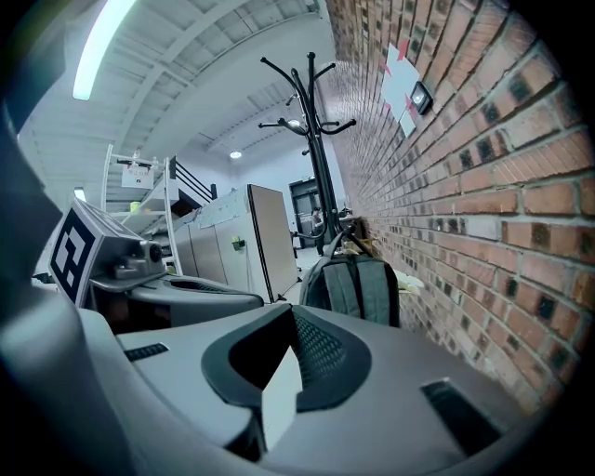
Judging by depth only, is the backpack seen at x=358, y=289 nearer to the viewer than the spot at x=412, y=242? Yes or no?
yes
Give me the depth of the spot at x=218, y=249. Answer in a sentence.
The distance from the camera to the spot at x=218, y=249 is 211.9cm.
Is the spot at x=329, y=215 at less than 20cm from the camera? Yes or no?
no
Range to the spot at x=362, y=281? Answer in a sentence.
The camera is separated from the spot at x=362, y=281 by 31.5cm.
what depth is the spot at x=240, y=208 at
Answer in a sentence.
The estimated depth of the spot at x=240, y=208 from the camera is 183.9cm.
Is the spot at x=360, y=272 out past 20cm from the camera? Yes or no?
yes
